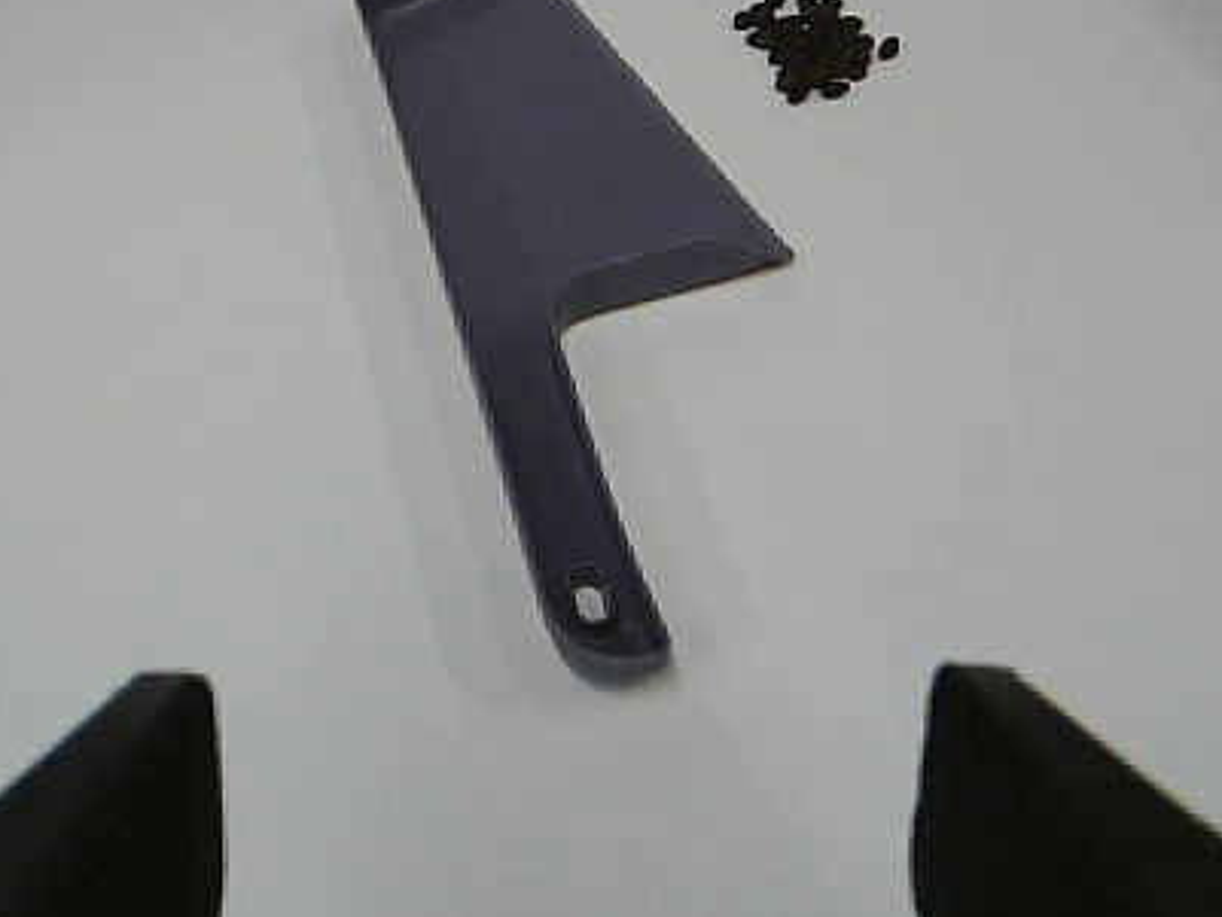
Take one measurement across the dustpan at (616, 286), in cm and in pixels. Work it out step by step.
Actual size: about 11.5 cm
Edges: (459, 334), (777, 237)
Size in the image = sqrt((777 - 459)^2 + (334 - 237)^2) = 332 px
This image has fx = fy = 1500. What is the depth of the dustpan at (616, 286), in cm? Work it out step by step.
Depth = focal length * actual size / size in the image = 1500 * 11.5 / 332 = 52.0 cm
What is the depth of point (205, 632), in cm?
43.5
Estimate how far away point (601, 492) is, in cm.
45.2
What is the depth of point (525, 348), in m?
0.493
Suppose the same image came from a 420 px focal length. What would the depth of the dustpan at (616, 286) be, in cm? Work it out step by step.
Depth = focal length * actual size / size in the image = 420 * 11.5 / 332 = 14.5 cm
